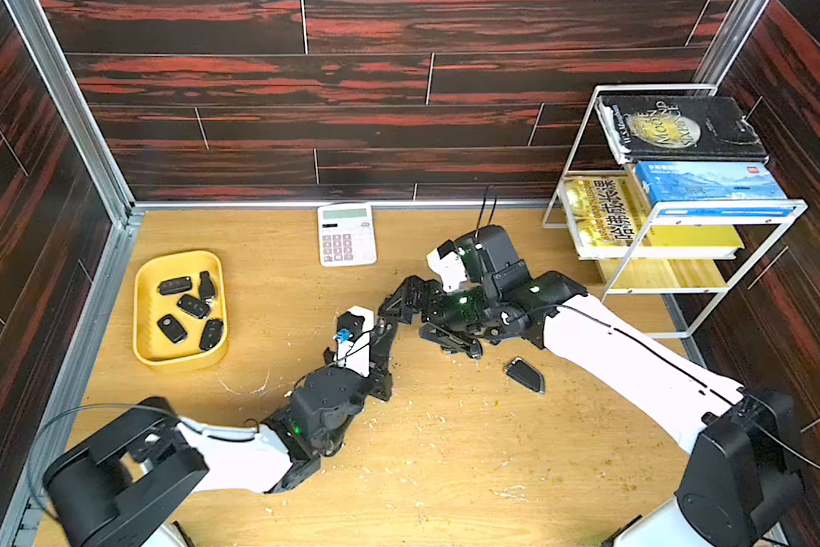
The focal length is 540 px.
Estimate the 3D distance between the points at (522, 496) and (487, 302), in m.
0.366
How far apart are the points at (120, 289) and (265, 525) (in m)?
0.556
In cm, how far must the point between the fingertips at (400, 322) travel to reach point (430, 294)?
11.0
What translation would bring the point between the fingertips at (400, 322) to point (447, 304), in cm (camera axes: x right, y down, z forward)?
5.6, -3.6, -9.8
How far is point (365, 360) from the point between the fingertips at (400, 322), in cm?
11.9
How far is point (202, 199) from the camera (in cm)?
130.9
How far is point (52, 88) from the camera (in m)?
0.988
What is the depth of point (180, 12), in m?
0.903
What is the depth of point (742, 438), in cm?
43.2
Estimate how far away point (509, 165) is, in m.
1.190
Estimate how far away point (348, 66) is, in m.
0.975
